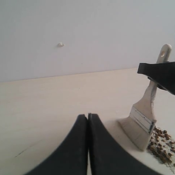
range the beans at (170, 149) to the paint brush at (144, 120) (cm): 8.3
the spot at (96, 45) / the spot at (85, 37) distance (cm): 5.6
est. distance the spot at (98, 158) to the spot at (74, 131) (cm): 2.6
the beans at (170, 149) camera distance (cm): 38.9
